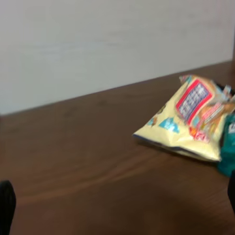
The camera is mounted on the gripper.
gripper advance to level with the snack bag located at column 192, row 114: 262 mm
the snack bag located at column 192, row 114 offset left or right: Right by 132 mm
